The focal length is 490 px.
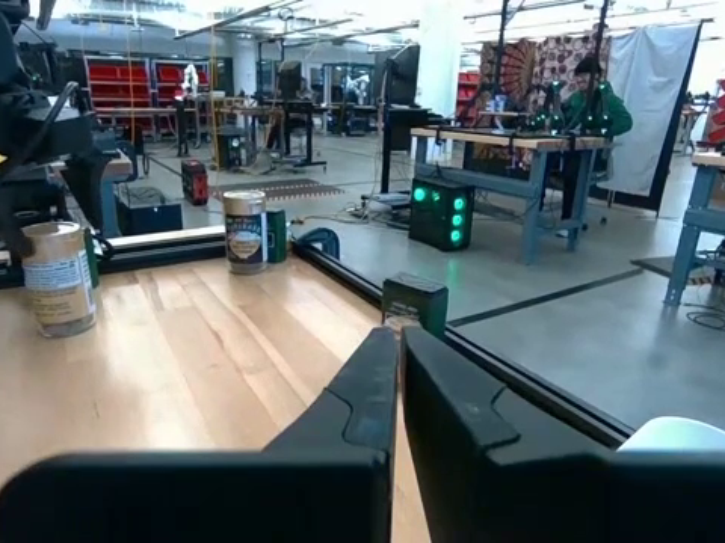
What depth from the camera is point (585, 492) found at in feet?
0.125

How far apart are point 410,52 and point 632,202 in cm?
249.3

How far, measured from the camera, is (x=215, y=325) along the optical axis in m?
0.544

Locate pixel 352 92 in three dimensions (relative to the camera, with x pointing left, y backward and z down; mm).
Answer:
(114, -5443, -1990)

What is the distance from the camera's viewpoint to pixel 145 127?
5010 millimetres

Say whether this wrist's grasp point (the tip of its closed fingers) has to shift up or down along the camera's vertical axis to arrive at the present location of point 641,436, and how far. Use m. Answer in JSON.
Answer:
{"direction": "down", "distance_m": 0.067}

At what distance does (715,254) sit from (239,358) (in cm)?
326.4

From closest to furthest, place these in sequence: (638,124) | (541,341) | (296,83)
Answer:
(541,341), (638,124), (296,83)

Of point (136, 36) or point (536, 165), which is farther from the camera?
point (136, 36)

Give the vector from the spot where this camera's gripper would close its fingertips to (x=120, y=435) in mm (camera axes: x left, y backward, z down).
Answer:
(189, -252, 105)

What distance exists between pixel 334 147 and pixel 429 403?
19.131ft

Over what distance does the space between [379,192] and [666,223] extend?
275.6 centimetres

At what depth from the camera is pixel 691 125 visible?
15.015 ft

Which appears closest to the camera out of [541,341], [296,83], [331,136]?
[541,341]

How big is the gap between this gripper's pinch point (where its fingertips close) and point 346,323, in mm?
452

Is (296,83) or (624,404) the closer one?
(624,404)

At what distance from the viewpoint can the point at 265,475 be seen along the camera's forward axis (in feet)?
0.115

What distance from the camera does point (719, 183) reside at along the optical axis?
108.00 inches

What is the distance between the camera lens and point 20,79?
42.4 cm

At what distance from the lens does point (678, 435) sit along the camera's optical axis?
0.855 ft

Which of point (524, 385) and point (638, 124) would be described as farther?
point (638, 124)

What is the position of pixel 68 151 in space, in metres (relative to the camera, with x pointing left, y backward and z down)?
(0.271, -0.439, -0.111)

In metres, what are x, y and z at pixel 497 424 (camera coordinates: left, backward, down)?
(-0.017, -0.064, 0.020)

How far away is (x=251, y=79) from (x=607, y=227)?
387.7 centimetres

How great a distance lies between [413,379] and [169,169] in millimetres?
5271

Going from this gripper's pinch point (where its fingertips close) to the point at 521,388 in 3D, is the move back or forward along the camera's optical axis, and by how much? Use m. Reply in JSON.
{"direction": "forward", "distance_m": 0.312}

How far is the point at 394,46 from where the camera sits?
5290 millimetres
